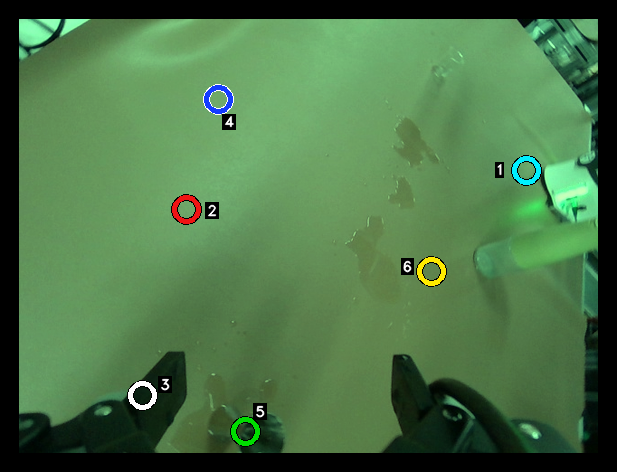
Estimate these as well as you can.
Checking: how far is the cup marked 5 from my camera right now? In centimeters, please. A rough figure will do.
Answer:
33
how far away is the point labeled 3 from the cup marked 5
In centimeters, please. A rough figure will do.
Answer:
25
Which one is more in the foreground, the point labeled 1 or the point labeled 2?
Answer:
point labeled 2
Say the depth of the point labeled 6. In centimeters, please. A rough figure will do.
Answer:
69
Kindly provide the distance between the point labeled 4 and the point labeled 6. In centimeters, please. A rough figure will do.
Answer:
50
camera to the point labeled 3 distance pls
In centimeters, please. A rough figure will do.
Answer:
12
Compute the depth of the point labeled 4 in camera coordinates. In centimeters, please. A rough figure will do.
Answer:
55
